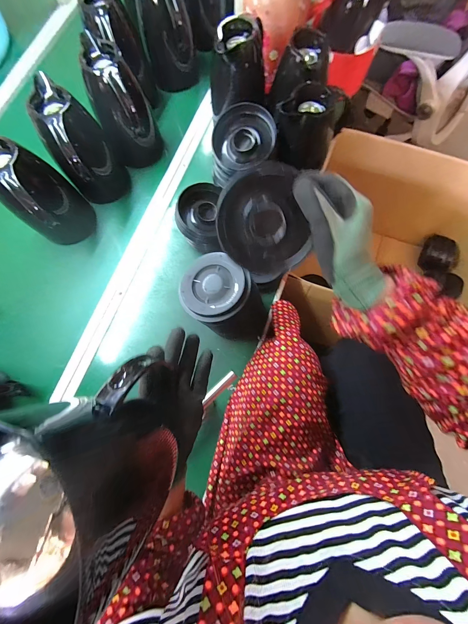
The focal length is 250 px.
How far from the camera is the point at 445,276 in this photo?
896mm

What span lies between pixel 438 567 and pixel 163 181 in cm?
75.1

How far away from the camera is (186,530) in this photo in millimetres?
282

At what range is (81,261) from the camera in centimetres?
62.3

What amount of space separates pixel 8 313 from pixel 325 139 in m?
0.794

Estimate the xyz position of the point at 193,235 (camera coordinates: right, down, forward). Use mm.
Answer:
(-86, -161, 521)

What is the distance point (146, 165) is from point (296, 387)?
0.669 metres

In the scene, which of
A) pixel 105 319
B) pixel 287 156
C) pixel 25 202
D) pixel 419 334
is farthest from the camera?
pixel 105 319

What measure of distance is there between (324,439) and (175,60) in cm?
94.7

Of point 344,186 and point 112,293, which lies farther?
point 112,293

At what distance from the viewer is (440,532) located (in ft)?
0.641

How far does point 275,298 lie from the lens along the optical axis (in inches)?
22.27

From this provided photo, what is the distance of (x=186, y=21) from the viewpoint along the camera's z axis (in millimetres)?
599

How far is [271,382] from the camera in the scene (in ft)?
1.335

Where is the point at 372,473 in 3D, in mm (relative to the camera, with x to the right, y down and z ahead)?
(158, 185, 281)

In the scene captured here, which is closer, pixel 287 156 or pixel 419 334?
pixel 419 334

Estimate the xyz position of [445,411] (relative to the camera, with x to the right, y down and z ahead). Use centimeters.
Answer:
(24.2, 11.4, 28.1)

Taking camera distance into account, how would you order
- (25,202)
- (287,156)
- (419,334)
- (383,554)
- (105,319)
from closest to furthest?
(383,554) → (419,334) → (25,202) → (287,156) → (105,319)

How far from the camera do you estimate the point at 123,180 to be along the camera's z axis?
0.618 metres

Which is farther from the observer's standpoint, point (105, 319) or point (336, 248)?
point (105, 319)

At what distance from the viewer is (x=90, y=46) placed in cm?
47.7

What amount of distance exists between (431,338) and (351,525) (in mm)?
197

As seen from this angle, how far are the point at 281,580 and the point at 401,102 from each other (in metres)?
1.499
